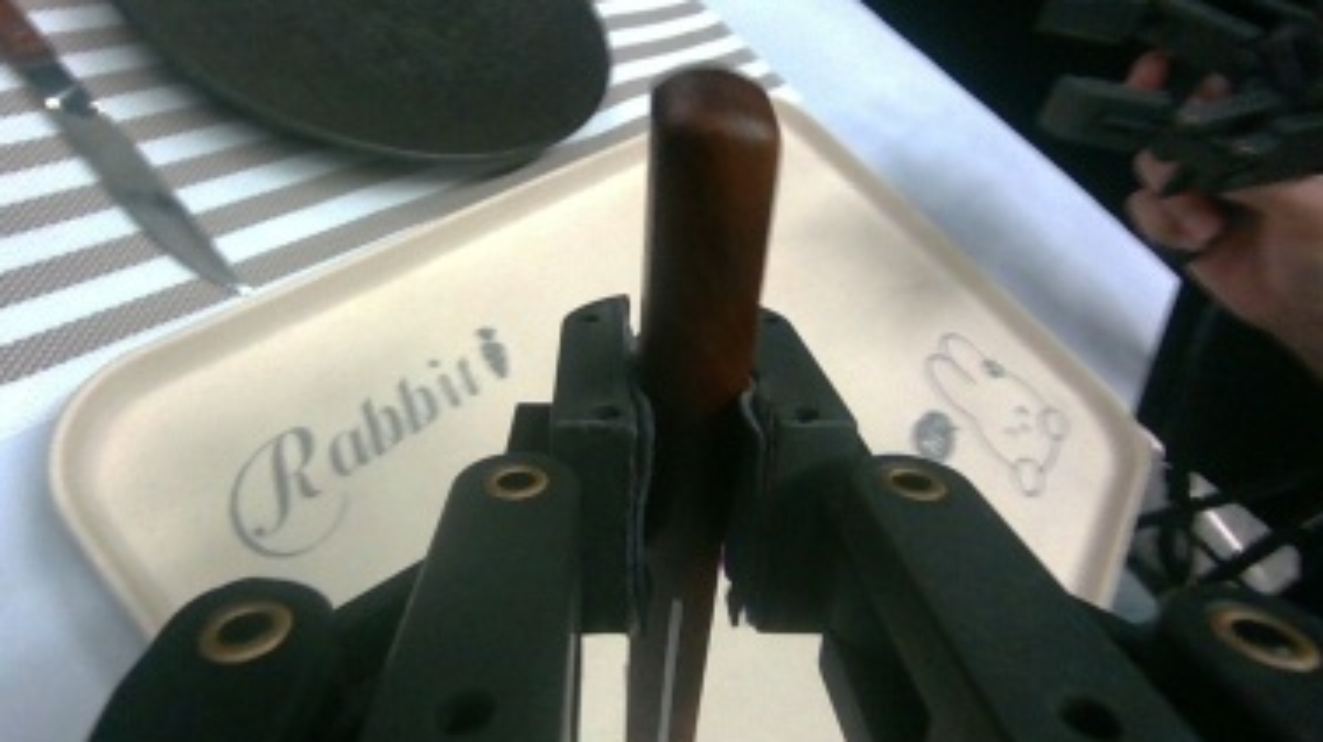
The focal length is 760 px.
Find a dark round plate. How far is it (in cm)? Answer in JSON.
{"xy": [393, 33], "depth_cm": 32.0}
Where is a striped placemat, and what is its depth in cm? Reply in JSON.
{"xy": [19, 285], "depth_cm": 20.8}
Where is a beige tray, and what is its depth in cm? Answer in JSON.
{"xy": [267, 446], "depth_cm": 20.8}
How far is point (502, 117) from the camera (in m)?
0.31
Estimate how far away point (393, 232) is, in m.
0.27
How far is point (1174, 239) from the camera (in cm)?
36.4
